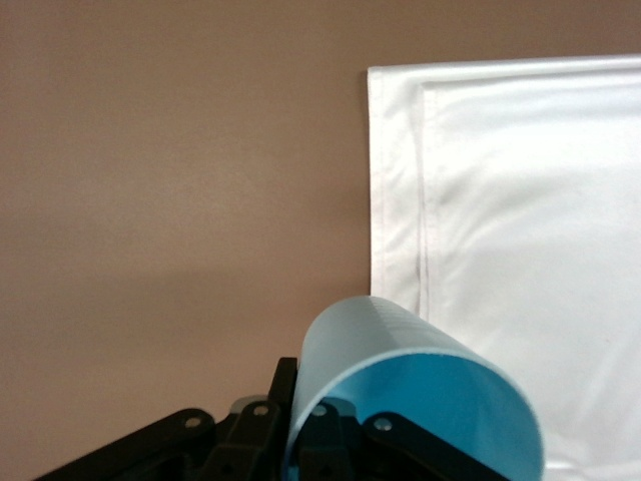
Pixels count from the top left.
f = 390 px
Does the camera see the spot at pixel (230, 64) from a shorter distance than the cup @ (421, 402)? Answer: No.
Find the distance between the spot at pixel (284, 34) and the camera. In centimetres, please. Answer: About 32.0 centimetres.
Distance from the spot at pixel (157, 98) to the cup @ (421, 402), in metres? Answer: About 0.308 metres.
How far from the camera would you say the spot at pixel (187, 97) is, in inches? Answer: About 12.9 inches.
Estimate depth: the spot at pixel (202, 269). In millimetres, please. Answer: About 344 millimetres.
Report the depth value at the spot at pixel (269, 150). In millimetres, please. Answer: About 332 millimetres.
